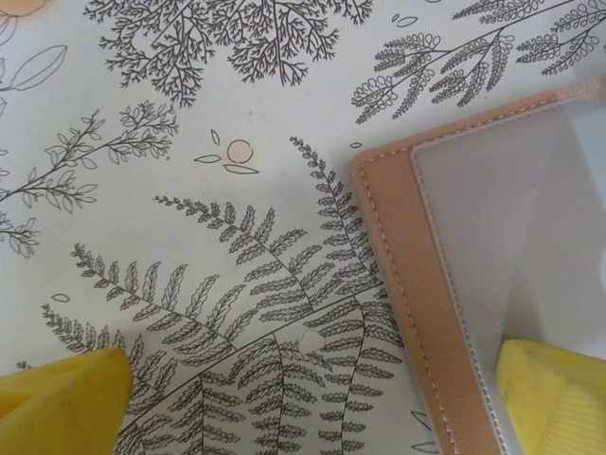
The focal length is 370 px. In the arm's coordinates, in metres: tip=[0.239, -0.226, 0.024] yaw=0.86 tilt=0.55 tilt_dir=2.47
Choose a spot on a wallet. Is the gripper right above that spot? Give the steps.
Wallet: pixel (483, 206)
Where the gripper would land: (313, 353)
Gap right in the image ≈ 0.046 m
Gap up in the image ≈ 0.040 m
Image right, in the arm's axes = (cos(yaw), sin(yaw)) = (cos(0.86), sin(0.86)) = (0.652, 0.758)
Image up, in the arm's axes = (-sin(yaw), cos(yaw)) = (-0.758, 0.652)
Move = gap right × image right + gap up × image up = 0.046 × (0.652, 0.758) + 0.040 × (-0.758, 0.652) = (0.000, 0.061) m
Goal = tip + move = (0.239, -0.226) + (0.000, 0.061) = (0.239, -0.165) m
Distance to move = √(0.000² + 0.061²) = 0.061 m
Lined up (within 0.02 m)? 0.061 ≥ 0.02, so no
